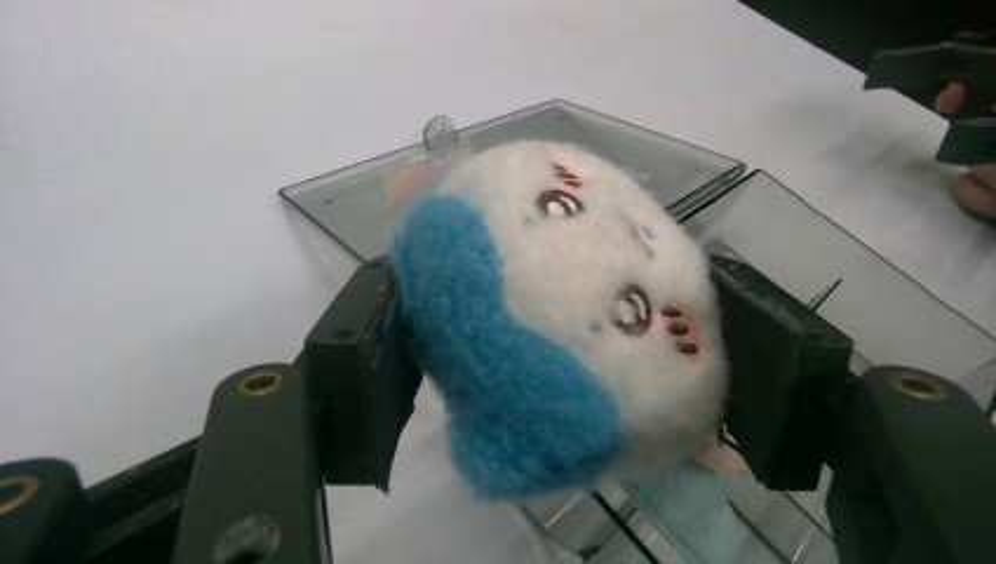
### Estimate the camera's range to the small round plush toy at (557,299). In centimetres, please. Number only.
6.9

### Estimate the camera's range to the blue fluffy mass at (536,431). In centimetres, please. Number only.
7.1

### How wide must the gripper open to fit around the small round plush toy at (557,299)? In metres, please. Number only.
0.048

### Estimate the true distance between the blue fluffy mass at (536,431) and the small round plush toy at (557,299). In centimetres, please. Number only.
1.9

